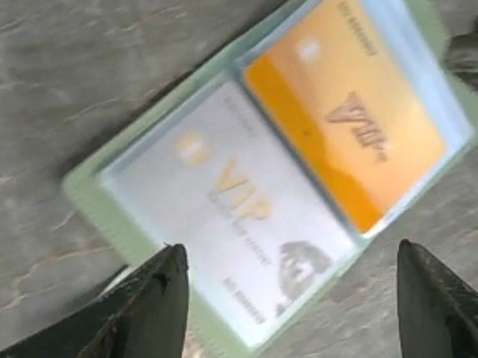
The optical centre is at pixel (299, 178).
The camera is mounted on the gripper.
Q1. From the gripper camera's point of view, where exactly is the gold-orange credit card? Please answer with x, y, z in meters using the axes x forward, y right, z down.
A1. (0.250, 0.011, -0.036)

